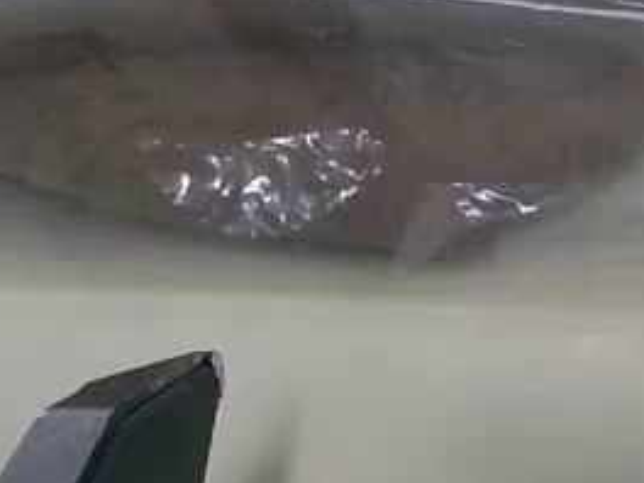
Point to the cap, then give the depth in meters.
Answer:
(296,45), 0.138 meters

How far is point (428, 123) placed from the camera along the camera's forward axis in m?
0.138

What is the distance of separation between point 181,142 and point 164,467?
0.221 feet

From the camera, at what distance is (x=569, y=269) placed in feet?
0.491

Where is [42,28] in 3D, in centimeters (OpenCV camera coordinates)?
(-3.7, -2.8, 13.9)

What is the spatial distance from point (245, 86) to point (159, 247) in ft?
0.115

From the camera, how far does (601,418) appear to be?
0.124m

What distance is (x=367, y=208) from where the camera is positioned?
14.0cm

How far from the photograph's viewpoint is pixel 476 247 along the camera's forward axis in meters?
0.152

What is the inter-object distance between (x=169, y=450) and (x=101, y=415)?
0.011 metres

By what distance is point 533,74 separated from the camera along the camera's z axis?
136mm

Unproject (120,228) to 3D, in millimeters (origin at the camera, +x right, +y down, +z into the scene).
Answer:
(-33, -2, 167)

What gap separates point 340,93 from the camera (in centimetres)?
14.0

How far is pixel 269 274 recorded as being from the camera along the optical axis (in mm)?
159
